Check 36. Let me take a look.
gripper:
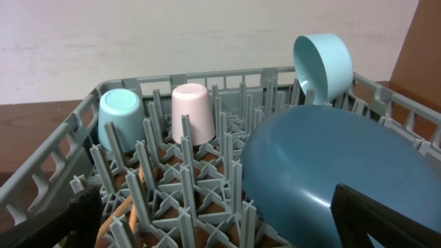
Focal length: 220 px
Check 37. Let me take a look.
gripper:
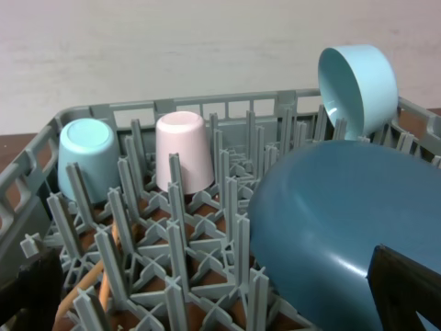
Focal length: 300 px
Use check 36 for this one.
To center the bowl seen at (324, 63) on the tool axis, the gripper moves 14.4 cm to the right and 1.8 cm up.
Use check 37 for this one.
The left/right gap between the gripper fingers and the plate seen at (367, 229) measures 9.7 cm to the right.
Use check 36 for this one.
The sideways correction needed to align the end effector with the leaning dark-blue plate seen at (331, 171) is 9.7 cm to the right.
